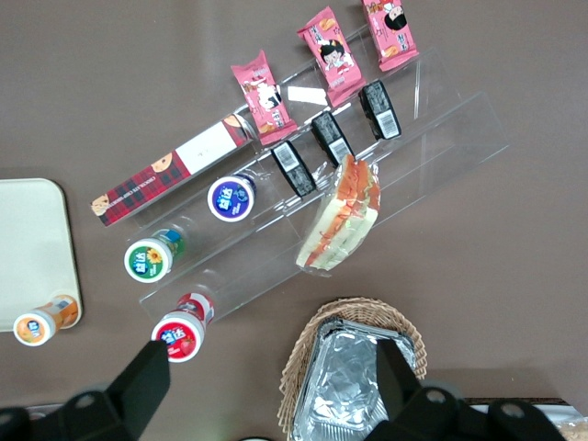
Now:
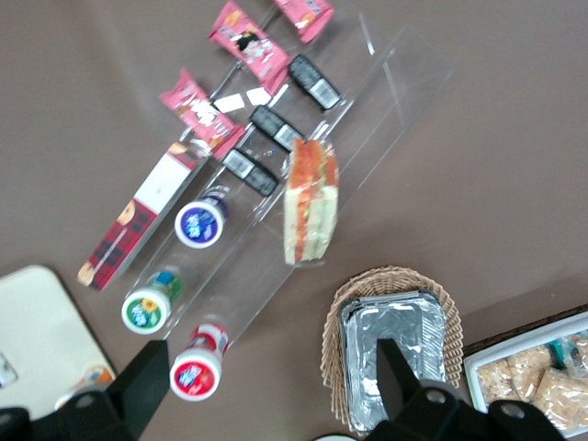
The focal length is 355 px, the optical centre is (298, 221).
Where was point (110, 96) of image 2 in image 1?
[182, 49]
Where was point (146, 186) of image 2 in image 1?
[190, 145]
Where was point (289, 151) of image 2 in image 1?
[339, 163]
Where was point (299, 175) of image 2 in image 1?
[346, 188]
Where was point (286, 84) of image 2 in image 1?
[350, 101]
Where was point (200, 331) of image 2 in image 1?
[192, 298]
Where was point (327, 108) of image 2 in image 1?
[384, 138]
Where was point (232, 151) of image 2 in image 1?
[285, 143]
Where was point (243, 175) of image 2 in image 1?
[286, 169]
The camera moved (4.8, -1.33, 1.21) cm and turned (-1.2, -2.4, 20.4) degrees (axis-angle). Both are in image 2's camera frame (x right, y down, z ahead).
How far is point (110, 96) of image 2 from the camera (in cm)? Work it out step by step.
Match in image 1: (182, 49)
Lens distortion: small
With the camera's turn undone = (182, 49) rotated by (1.2, 2.4, -20.4) degrees = (144, 91)
Shift in x = 144 - 110 = 34 px
Pixels from centre = 144 - 298 = -154 px
Depth = (focal length * move right - pixels from centre * move ahead) / shift = (355 * 4.8 - (-154) * 1.21) / 34 = (1704 - (-186.34)) / 34 = 1890.34 / 34 = 55.6 cm
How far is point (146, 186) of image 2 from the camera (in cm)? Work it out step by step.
Match in image 1: (190, 145)
Lens distortion: small
With the camera's turn undone = (190, 145) rotated by (1.2, 2.4, -20.4) degrees = (185, 178)
Shift in x = 185 - 146 = 39 px
Pixels from centre = 185 - 298 = -113 px
Depth = (focal length * move right - pixels from centre * move ahead) / shift = (355 * 4.8 - (-113) * 1.21) / 39 = (1704 - (-136.73)) / 39 = 1840.73 / 39 = 47.2 cm
